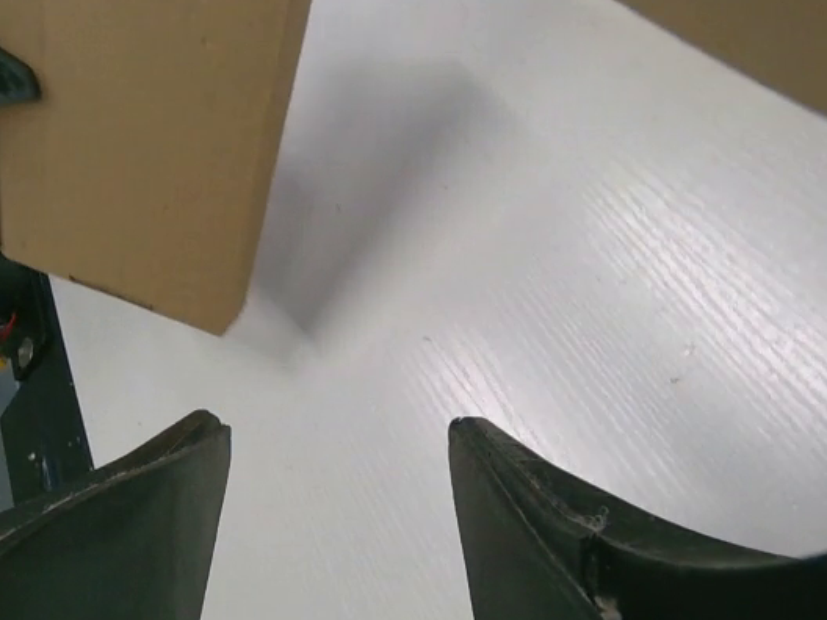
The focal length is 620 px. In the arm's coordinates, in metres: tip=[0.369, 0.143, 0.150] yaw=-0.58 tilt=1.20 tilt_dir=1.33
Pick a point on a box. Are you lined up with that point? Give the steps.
Box: at (133, 174)
Going straight down, the gripper lands at: (564, 449)
Gap right in the picture ≈ -0.157 m
Gap up in the picture ≈ 0.130 m
Picture right, in the arm's axes = (cos(yaw), sin(yaw)) = (cos(-0.58), sin(-0.58)) = (0.836, -0.548)
Picture up, in the arm's axes = (-sin(yaw), cos(yaw)) = (0.548, 0.836)
Move = gap right × picture right + gap up × picture up = -0.157 × (0.836, -0.548) + 0.130 × (0.548, 0.836) = (-0.060, 0.195) m
Goal = tip + move = (0.369, 0.143) + (-0.060, 0.195) = (0.309, 0.338) m
Length of the move = √((-0.060)² + 0.195²) = 0.204 m
Lined up (within 0.02 m)? 0.204 ≥ 0.02, so no
